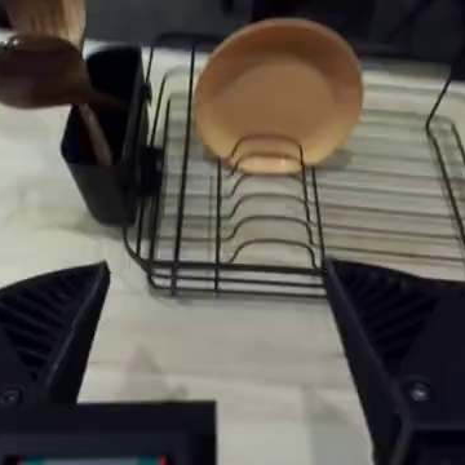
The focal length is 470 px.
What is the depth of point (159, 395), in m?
0.410
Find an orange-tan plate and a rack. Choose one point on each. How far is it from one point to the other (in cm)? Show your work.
Orange-tan plate: at (278, 94), depth ≈ 50.6 cm
Rack: at (404, 206), depth ≈ 54.2 cm
Gap across the image ≈ 19.1 cm
Depth gap = 54.2 - 50.6 = 3.6 cm
Total distance = √(gap across the image² + depth gap²) = √(19.1² + 3.6²) = 19.4 cm
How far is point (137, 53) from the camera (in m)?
0.454
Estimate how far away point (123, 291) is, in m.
0.458
